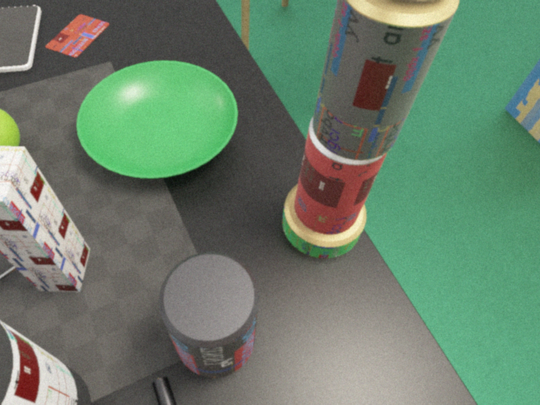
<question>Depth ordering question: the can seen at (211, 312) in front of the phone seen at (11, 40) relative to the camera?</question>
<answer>yes</answer>
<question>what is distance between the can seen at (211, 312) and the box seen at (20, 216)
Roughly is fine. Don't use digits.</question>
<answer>fifteen centimetres</answer>
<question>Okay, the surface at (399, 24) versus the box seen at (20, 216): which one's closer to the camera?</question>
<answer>the surface at (399, 24)</answer>
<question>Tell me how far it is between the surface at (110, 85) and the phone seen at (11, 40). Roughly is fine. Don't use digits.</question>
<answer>twenty centimetres</answer>
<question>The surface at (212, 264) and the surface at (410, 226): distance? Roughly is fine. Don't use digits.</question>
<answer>one hundred five centimetres</answer>
